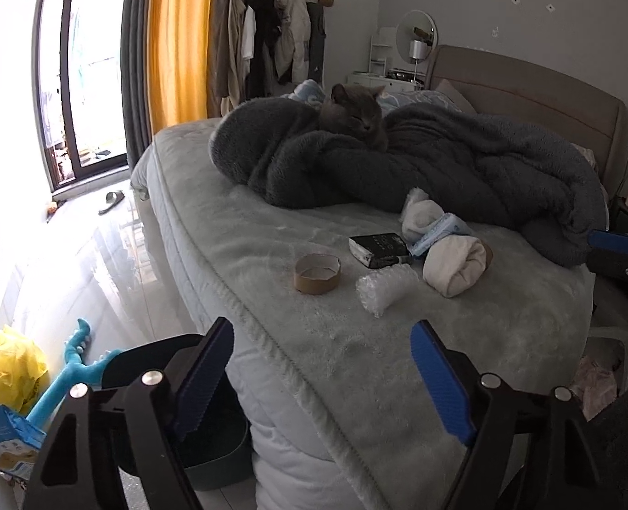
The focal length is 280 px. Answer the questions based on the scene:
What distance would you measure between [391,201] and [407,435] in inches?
14.29

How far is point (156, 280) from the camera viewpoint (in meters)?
0.918

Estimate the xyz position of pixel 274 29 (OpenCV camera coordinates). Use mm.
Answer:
(-275, -1495, 1418)

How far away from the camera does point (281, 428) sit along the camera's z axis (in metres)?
0.216

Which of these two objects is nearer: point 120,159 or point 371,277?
point 371,277

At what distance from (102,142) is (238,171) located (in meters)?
2.066

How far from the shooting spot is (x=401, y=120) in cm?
60.6

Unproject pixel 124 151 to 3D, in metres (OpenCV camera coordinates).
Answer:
(-1.538, -0.821, 1.786)

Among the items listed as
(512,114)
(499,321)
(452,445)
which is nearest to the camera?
(452,445)

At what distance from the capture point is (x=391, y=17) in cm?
189.8

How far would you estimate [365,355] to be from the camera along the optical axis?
0.224 meters

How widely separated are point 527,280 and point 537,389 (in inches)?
7.47

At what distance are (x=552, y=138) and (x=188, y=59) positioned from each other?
199.0cm

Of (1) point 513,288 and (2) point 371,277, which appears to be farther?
(1) point 513,288

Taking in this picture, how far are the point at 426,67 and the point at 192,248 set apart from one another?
2.350 m

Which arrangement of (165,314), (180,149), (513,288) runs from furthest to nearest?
(165,314), (180,149), (513,288)

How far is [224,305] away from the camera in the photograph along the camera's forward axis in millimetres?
295

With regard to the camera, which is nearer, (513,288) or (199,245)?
(513,288)

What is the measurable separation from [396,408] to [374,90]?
49.0cm

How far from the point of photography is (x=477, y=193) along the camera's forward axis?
44.3cm

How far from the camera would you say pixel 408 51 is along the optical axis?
1.949 metres

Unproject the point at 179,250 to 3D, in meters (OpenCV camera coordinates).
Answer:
(-0.234, -0.007, 0.452)

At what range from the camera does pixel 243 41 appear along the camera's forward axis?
4.409ft
